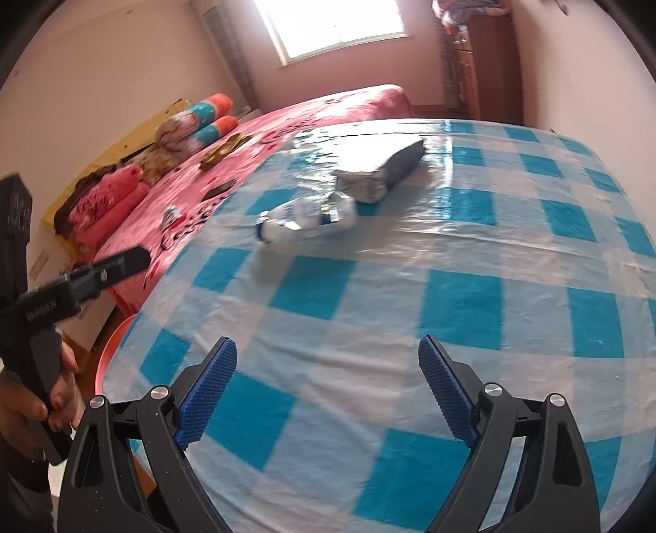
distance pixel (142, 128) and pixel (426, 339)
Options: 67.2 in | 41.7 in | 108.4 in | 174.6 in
108.4 in
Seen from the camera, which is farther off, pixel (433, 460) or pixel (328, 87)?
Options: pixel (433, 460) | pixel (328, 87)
pixel (328, 87)
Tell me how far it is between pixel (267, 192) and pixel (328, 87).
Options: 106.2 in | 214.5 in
106.2 in
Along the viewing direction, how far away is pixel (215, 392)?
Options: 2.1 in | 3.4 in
3.4 in
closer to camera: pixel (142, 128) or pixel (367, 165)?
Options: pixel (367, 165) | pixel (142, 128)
pixel (367, 165)
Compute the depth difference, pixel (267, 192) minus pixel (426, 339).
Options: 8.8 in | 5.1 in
8.8 in
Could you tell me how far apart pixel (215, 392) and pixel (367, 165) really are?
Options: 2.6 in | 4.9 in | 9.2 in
9.2 in
